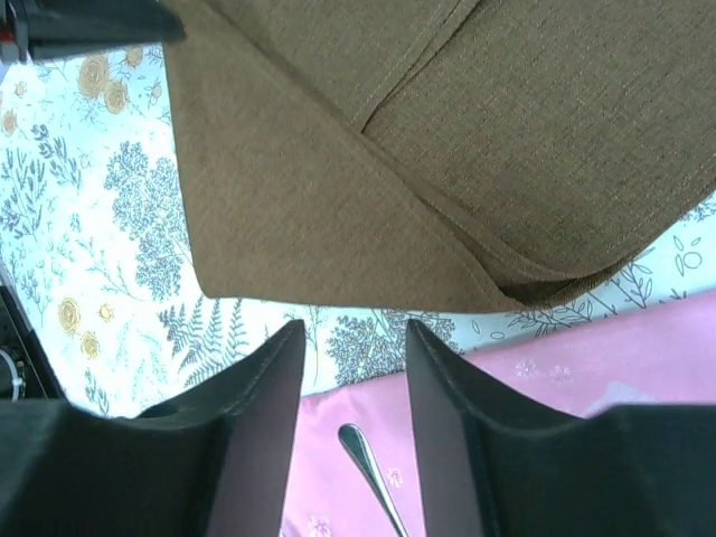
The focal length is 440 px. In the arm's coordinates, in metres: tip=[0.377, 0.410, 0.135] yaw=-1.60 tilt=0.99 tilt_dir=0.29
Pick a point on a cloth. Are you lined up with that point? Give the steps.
Cloth: pixel (644, 357)
Spot straight below the gripper: (441, 315)
Error right in the picture ≈ 0.098 m
Error up in the picture ≈ -0.017 m
Picture right, in the arm's axes = (cos(yaw), sin(yaw)) = (cos(-1.60), sin(-1.60)) = (-0.029, -1.000)
Picture up, in the arm's axes = (-sin(yaw), cos(yaw)) = (1.000, -0.029)
Move = error right × picture right + error up × picture up = 0.098 × (-0.029, -1.000) + (-0.017) × (1.000, -0.029) = (-0.020, -0.098) m
Target = tip + move = (0.377, 0.410) + (-0.020, -0.098) = (0.357, 0.312) m
Length of the move = √((-0.020)² + (-0.098)²) = 0.100 m
Lined up (within 0.02 m)? 0.100 ≥ 0.02, so no
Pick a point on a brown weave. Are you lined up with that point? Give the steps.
Brown weave: pixel (441, 156)
Spot straight below the gripper: (441, 315)
Error right in the picture ≈ 0.001 m
Error up in the picture ≈ 0.090 m
Picture right, in the arm's axes = (cos(yaw), sin(yaw)) = (cos(-1.60), sin(-1.60)) = (-0.029, -1.000)
Picture up, in the arm's axes = (-sin(yaw), cos(yaw)) = (1.000, -0.029)
Move = error right × picture right + error up × picture up = 0.001 × (-0.029, -1.000) + 0.090 × (1.000, -0.029) = (0.090, -0.004) m
Target = tip + move = (0.377, 0.410) + (0.090, -0.004) = (0.467, 0.406) m
Length of the move = √(0.090² + (-0.004)²) = 0.090 m
Lined up (within 0.02 m)? 0.090 ≥ 0.02, so no
